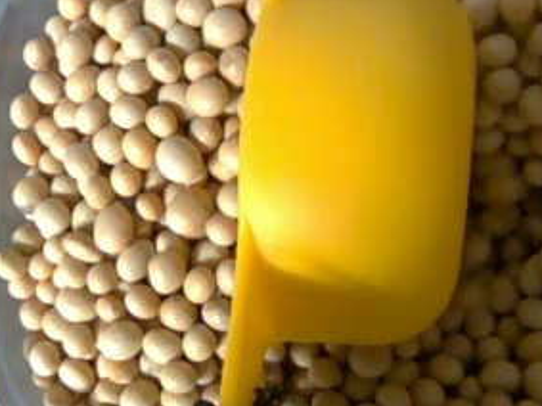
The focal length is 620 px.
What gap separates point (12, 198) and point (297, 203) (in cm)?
6.4

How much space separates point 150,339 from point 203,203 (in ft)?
0.087

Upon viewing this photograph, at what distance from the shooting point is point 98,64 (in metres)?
0.120

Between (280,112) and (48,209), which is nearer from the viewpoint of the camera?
(280,112)

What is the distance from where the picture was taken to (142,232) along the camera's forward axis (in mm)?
114

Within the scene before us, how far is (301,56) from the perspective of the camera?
8.9 cm

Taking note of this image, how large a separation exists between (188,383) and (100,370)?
20 millimetres

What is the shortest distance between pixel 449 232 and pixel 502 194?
0.023 metres

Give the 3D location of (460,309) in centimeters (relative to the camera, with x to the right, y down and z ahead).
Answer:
(3.2, 1.8, 10.9)

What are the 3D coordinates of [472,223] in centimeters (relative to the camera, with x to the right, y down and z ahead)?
(3.4, 0.4, 11.0)

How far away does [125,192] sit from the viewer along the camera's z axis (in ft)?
0.376

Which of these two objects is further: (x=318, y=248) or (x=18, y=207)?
(x=18, y=207)

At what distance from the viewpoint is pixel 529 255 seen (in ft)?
0.357

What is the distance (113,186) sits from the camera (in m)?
0.116

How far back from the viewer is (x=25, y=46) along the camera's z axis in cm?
12.0

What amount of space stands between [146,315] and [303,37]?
5.6cm

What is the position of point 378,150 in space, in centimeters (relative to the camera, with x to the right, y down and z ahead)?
(1.4, -0.7, 8.7)

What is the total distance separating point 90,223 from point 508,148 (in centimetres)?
7.5

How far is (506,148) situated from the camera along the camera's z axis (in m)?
0.108

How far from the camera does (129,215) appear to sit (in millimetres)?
114

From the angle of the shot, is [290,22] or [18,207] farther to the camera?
[18,207]
